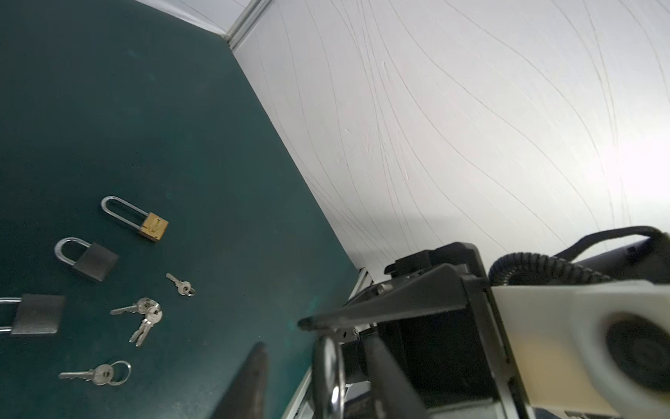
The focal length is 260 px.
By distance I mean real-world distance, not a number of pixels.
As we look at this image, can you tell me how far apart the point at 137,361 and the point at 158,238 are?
13.0 centimetres

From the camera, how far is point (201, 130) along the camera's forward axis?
0.478m

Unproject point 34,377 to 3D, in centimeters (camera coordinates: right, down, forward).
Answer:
(-24.9, 13.0, 20.0)

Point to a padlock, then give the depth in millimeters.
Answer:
(327,378), 105 millimeters

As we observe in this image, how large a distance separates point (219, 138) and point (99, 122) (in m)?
0.200

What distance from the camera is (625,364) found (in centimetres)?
9.1

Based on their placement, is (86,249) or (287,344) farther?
(287,344)

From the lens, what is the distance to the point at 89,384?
22.4cm

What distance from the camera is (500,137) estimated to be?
59.7cm

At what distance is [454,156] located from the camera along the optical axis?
63.5 centimetres

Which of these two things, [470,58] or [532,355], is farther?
[470,58]

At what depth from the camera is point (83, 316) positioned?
0.239m

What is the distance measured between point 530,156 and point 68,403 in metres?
0.787

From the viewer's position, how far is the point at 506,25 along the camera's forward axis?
0.548 m

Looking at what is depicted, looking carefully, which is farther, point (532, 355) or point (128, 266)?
point (128, 266)

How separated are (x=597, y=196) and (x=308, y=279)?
0.605 m

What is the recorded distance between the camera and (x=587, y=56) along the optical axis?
1.712 ft

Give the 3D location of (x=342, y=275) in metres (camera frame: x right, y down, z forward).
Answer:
(0.014, 0.153, 0.660)
